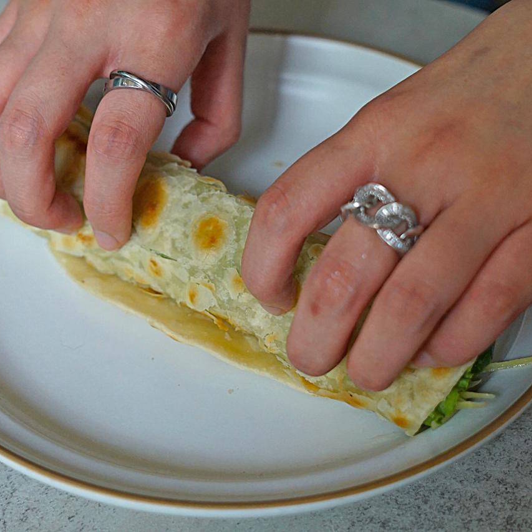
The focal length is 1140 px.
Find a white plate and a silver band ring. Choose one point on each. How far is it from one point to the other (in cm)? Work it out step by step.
White plate: at (135, 374), depth ~ 41.3 cm
Silver band ring: at (384, 216), depth ~ 33.5 cm
Offset across the image ~ 9.8 cm
Depth offset = 41.3 - 33.5 = 7.8 cm
Total distance = sqrt(offset across the image**2 + depth offset**2) = sqrt(9.8**2 + 7.8**2) = 12.5 cm
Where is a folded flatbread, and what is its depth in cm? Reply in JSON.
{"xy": [206, 277], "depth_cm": 42.3}
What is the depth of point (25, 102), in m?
0.396
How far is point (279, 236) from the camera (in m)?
0.347
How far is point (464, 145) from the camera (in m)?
0.338
